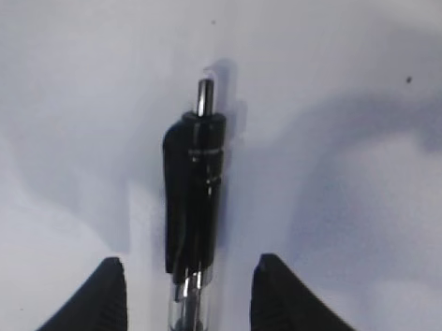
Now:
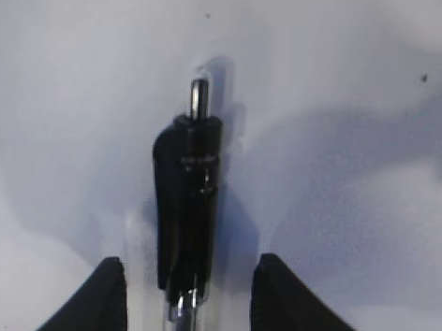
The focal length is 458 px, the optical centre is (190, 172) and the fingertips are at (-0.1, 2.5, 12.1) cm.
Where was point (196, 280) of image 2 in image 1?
[200, 266]
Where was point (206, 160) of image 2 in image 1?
[211, 152]
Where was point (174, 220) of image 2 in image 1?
[181, 206]
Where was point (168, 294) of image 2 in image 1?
[174, 277]
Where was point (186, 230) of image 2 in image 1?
[192, 216]
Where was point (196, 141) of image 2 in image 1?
[202, 135]
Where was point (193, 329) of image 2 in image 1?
[197, 309]
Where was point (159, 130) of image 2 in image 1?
[169, 125]
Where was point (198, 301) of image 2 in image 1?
[203, 283]
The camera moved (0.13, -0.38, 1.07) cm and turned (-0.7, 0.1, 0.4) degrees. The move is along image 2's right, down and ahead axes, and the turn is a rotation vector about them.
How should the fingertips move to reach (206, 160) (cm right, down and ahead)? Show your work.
Match in image 1: (211, 152)
Lens distortion: small
Without the rotation = (211, 152) rotated by (0.7, -0.1, -0.4) degrees = (210, 146)
Parallax in y = 146 - 160 = -14 px
Pixels from centre = 146 - 172 = -26 px
Depth = (focal length * move down - pixels from centre * move ahead) / parallax = (458 * (-0.38) - (-26) * 1.07) / (-14) = (-174.04 - (-27.82)) / (-14) = -146.22 / (-14) = 10.4 cm
Right of the camera = (x - centre x) * depth / focal length = (206 - 190) * 10.4 / 458 = 0.4 cm
Down from the camera = (y - centre y) * depth / focal length = (160 - 172) * 10.4 / 458 = -0.3 cm
Offset = (right, down, depth) - fingertips = (0.4, -0.3, 10.4) - (-0.1, 2.5, 12.1) = (0.5, -2.8, -1.7) cm
Is that point where the fingertips would close? no
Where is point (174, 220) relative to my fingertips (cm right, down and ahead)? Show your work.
Match in image 1: (181, 206)
Lens distortion: small
Without the rotation = (181, 206) rotated by (0.7, -0.1, -0.4) degrees = (180, 200)
Parallax in y = 200 - 220 = -20 px
Pixels from centre = 200 - 172 = 28 px
Depth = (focal length * move down - pixels from centre * move ahead) / parallax = (458 * (-0.38) - 28 * 1.07) / (-20) = (-174.04 - 29.96) / (-20) = -204 / (-20) = 10.2 cm
Right of the camera = (x - centre x) * depth / focal length = (174 - 190) * 10.2 / 458 = -0.4 cm
Down from the camera = (y - centre y) * depth / focal length = (220 - 172) * 10.2 / 458 = 1.1 cm
Offset = (right, down, depth) - fingertips = (-0.4, 1.1, 10.2) - (-0.1, 2.5, 12.1) = (-0.3, -1.4, -1.9) cm
Is that point where the fingertips would close? no
